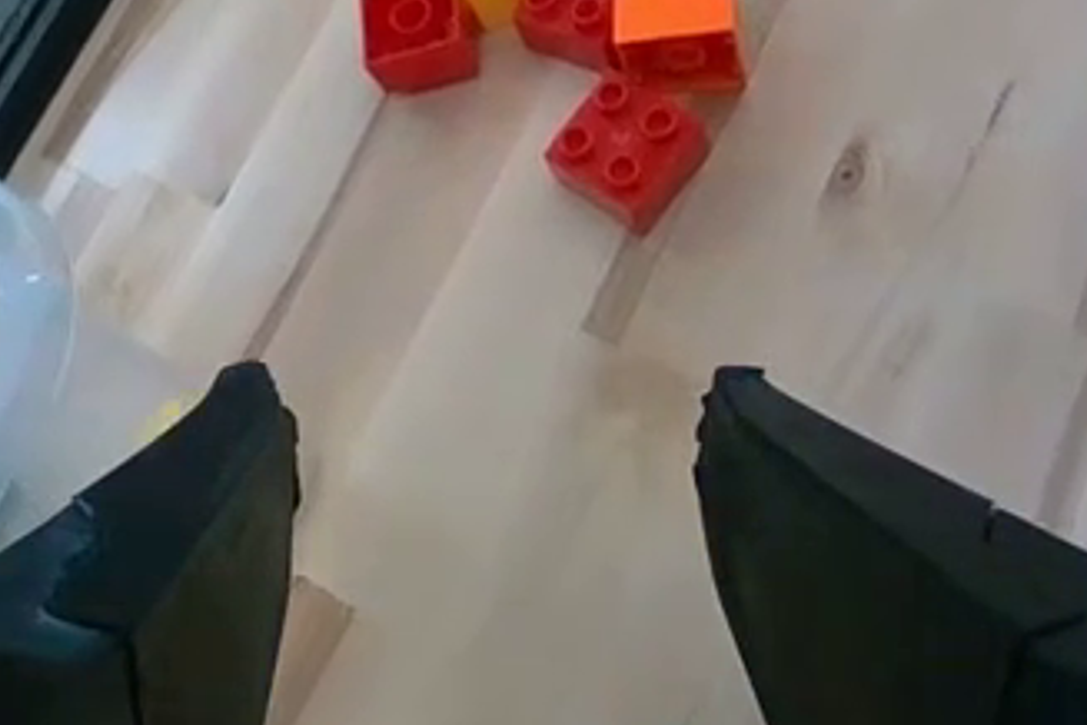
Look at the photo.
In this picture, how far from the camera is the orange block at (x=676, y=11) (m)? Depth: 0.288 m.
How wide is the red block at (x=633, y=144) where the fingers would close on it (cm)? Around 3.5 cm, I'd say.
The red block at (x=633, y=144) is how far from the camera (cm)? 29.2 cm, roughly.
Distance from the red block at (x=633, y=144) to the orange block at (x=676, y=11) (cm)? It comes to 3.7 cm.
